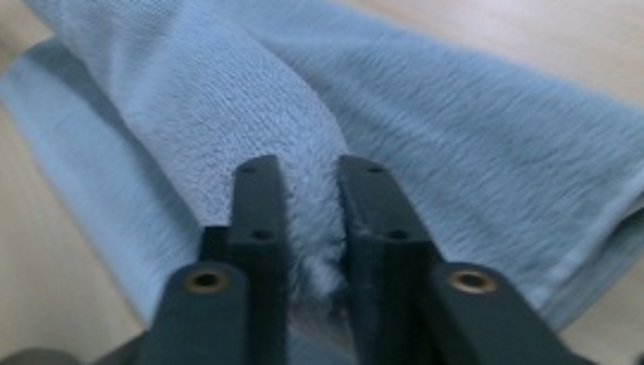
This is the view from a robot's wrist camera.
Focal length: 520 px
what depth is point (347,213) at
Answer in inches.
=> 3.8 inches.
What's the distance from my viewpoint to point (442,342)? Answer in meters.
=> 0.068 meters.
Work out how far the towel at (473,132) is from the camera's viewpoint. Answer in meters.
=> 0.200 meters.
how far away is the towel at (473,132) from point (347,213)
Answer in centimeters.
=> 11.9 centimeters.
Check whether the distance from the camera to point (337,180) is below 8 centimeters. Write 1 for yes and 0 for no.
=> 0
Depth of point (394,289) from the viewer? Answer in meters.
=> 0.081 meters.
